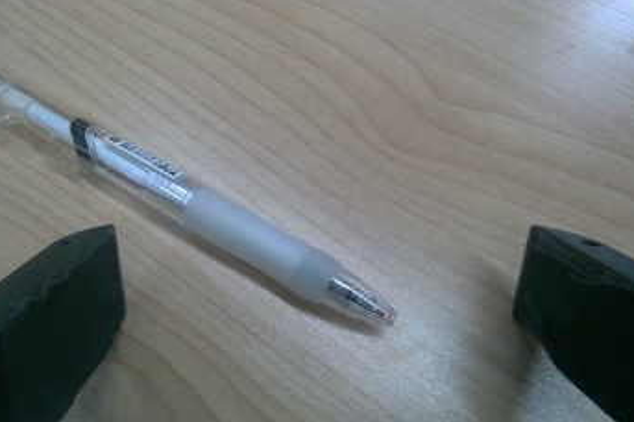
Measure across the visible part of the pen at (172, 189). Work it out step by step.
True size ≈ 1.1 cm
Endpoints: (161, 210), (182, 172)
Size in pixels = sqrt((182 - 161)^2 + (210 - 172)^2) = 43 px
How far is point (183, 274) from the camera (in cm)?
10.0
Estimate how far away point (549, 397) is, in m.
0.087
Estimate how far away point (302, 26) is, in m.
0.141
